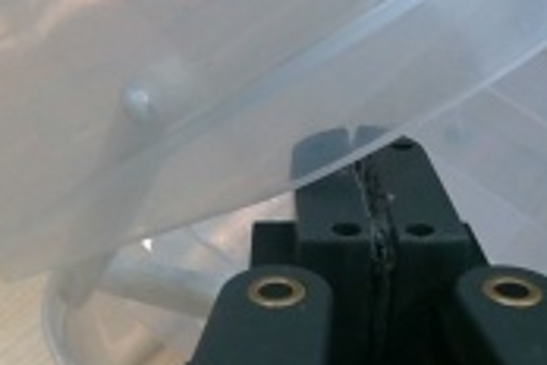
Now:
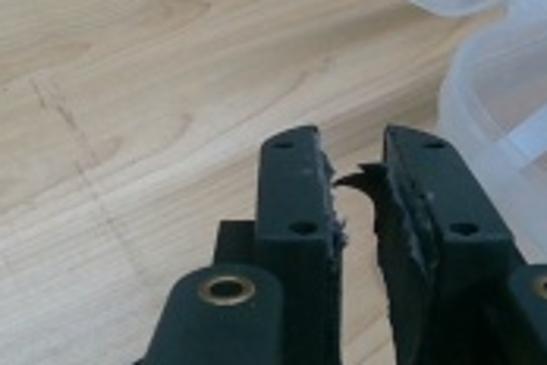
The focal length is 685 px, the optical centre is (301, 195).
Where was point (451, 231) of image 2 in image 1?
on the gripper
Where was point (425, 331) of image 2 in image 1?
on the gripper
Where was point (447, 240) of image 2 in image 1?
on the gripper
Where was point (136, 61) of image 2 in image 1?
out of view
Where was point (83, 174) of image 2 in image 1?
out of view
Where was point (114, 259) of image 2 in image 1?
out of view
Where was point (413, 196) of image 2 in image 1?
on the gripper
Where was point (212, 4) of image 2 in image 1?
out of view
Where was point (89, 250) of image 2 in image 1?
out of view
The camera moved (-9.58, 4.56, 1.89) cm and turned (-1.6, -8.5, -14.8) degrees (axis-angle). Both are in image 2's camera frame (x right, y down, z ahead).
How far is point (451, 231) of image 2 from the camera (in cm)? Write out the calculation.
Match in image 1: it moves with the camera, so can't triangulate
Depth by eye ~ 8.5 cm
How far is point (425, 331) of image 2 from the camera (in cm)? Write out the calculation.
Match in image 1: it moves with the camera, so can't triangulate
Depth by eye ~ 8.5 cm
